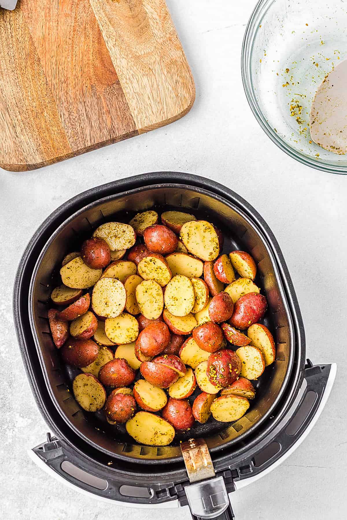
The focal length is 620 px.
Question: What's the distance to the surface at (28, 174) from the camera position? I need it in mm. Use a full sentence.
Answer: From the look of it, the surface at (28, 174) is 595 mm from the camera.

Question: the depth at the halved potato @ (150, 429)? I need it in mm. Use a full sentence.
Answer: Relative to the camera, the halved potato @ (150, 429) sits at a depth of 542 mm.

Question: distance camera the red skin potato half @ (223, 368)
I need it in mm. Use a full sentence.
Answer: From the look of it, the red skin potato half @ (223, 368) is 528 mm from the camera.

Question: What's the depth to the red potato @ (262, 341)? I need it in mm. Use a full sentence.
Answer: In this image, the depth of the red potato @ (262, 341) is roughly 550 mm.

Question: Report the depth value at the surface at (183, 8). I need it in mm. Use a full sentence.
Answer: The range from the camera to the surface at (183, 8) is 600 mm.

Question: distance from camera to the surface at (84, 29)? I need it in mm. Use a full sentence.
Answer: In camera coordinates, the surface at (84, 29) has a depth of 575 mm.

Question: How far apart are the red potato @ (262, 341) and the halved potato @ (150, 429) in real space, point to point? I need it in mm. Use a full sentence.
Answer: The red potato @ (262, 341) and the halved potato @ (150, 429) sit about 126 mm from each other.

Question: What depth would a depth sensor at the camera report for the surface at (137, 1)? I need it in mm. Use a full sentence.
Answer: The surface at (137, 1) has a depth from the camera of 577 mm.

